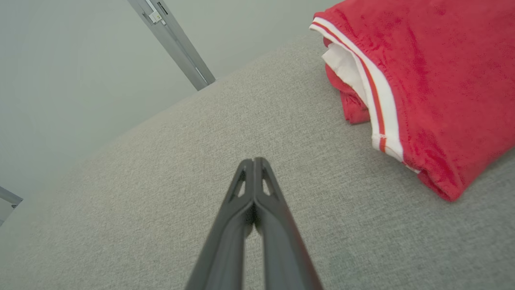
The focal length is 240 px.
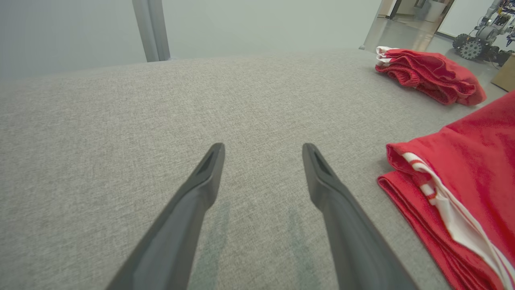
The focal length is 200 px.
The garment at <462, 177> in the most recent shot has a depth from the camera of 167 millimeters.
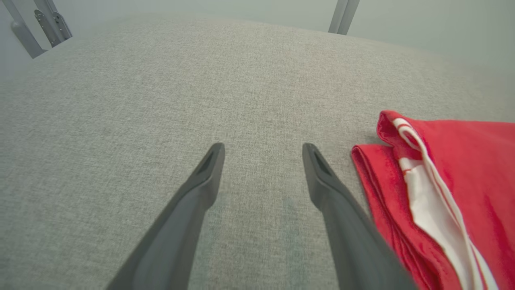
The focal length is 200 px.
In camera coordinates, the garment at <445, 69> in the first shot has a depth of 156 millimeters.
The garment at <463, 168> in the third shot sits 134 millimeters from the camera.
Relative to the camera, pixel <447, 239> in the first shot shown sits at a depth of 133 millimeters.
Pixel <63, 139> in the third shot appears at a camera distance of 148 millimeters.
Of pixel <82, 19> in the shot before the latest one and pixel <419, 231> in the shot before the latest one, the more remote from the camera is pixel <82, 19> in the shot before the latest one.
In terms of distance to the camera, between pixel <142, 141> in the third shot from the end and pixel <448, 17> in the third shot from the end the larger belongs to pixel <142, 141> in the third shot from the end.
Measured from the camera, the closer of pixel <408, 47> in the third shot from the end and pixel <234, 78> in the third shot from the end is pixel <408, 47> in the third shot from the end.
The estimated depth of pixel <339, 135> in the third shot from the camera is 174 millimeters.
